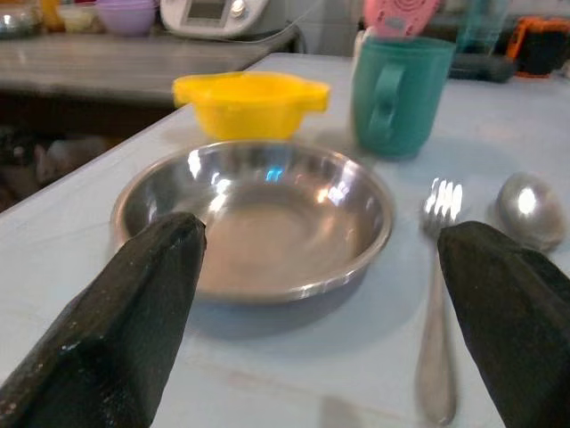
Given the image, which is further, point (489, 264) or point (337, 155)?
point (337, 155)

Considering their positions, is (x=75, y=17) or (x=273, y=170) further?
(x=75, y=17)

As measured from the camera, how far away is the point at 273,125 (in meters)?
0.302

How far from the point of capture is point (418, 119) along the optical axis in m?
0.293

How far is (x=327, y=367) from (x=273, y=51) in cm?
78.0

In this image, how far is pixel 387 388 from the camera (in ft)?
0.512

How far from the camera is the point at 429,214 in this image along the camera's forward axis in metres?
0.256

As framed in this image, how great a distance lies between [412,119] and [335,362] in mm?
207

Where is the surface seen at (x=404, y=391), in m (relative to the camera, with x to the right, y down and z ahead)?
(0.051, 0.078, 0.154)

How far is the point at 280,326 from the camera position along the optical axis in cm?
18.2

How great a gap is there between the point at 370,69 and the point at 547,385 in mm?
277

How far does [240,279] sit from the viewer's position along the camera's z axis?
0.207 m

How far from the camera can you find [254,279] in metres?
0.207

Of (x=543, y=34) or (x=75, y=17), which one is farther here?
(x=75, y=17)

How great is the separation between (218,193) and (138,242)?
0.619ft

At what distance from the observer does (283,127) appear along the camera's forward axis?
1.005 feet

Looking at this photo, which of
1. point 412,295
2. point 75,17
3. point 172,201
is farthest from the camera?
point 75,17

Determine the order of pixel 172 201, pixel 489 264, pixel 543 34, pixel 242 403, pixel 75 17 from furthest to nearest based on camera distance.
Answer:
pixel 75 17 > pixel 543 34 > pixel 172 201 > pixel 242 403 > pixel 489 264

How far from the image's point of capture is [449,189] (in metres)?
0.290

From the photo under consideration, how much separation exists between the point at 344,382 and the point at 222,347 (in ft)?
0.194

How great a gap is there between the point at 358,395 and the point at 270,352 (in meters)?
0.044

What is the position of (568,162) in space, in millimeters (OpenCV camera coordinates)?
(275, -47, 347)

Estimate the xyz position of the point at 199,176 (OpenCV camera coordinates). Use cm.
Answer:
(-6.2, -2.5, 26.0)
